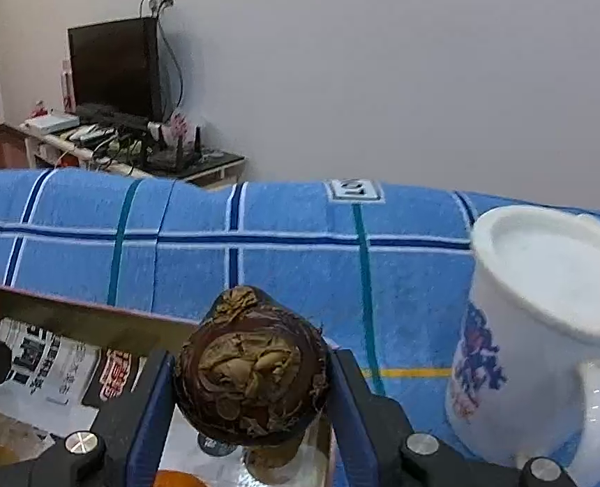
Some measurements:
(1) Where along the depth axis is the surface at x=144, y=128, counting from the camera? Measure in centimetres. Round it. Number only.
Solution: 159
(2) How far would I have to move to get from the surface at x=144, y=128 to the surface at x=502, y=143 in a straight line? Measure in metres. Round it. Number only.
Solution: 1.30
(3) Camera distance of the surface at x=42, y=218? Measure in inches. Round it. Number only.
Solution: 10
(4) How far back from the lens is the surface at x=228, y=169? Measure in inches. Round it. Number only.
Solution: 61
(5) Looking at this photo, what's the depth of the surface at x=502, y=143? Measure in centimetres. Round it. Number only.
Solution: 99
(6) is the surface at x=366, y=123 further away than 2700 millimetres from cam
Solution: no
